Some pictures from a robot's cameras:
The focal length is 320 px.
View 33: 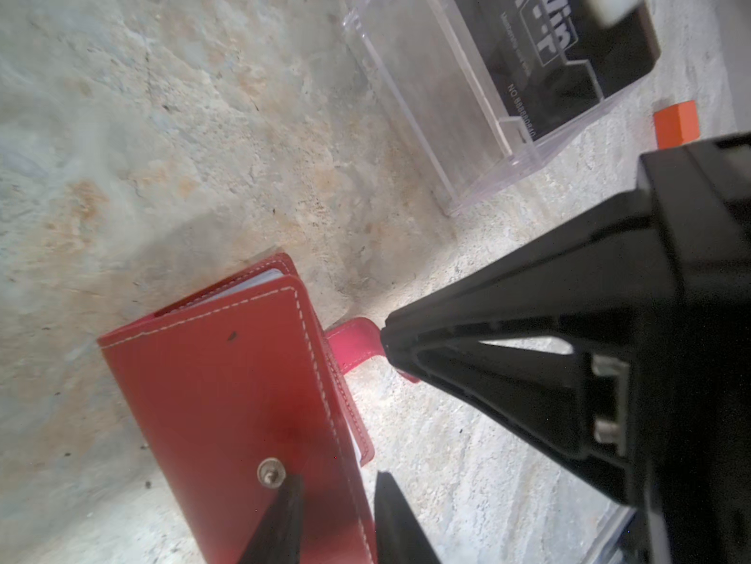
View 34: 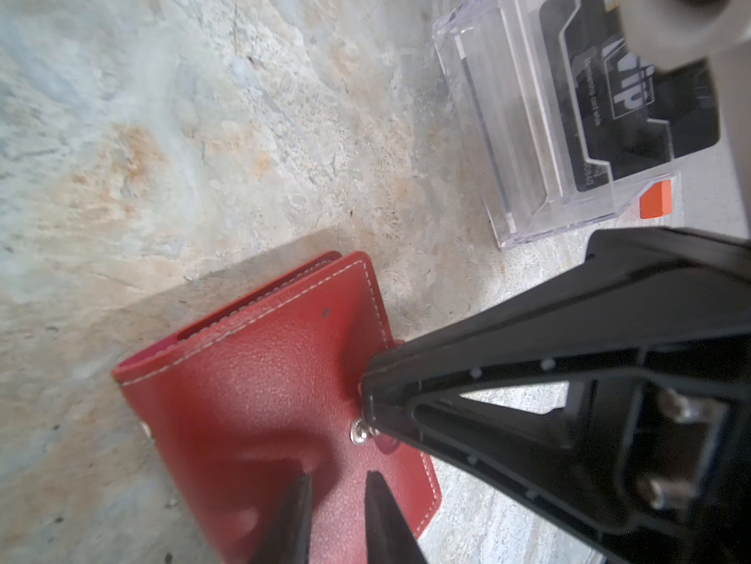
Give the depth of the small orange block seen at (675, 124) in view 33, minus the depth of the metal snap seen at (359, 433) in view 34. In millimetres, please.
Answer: 156 mm
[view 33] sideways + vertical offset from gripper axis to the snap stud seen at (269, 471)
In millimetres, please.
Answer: 20 mm left, 3 mm up
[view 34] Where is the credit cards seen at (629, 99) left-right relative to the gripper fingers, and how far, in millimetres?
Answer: 137 mm right
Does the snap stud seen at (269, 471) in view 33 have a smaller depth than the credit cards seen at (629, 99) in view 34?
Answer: Yes
